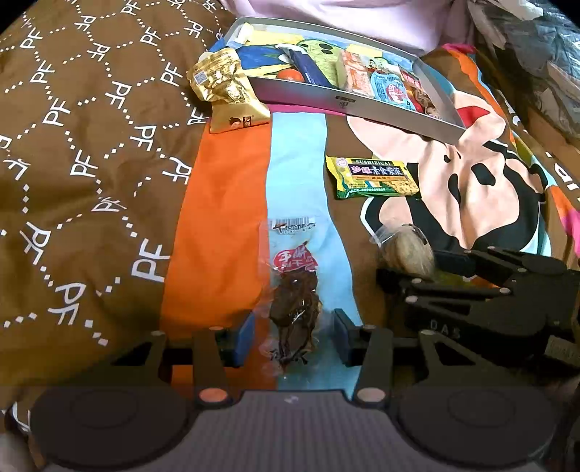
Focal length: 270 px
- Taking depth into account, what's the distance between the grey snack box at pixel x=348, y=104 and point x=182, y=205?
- As the crow flies, the grey snack box at pixel x=348, y=104 to point x=182, y=205 is 22.5 cm.
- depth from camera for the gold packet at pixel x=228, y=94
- In camera coordinates, the gold packet at pixel x=228, y=94 has a depth of 24.2 cm.
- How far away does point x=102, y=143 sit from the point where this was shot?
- The depth at point x=102, y=143 is 19.9 cm.
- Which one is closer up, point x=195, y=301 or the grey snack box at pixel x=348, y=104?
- Between point x=195, y=301 and the grey snack box at pixel x=348, y=104, the one that comes first in depth is point x=195, y=301.
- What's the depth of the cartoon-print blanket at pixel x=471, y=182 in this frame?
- As far as I can tell, the cartoon-print blanket at pixel x=471, y=182 is 27.8 cm from the camera.
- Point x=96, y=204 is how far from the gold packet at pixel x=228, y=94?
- The distance of the gold packet at pixel x=228, y=94 from point x=96, y=204 is about 17.1 cm.
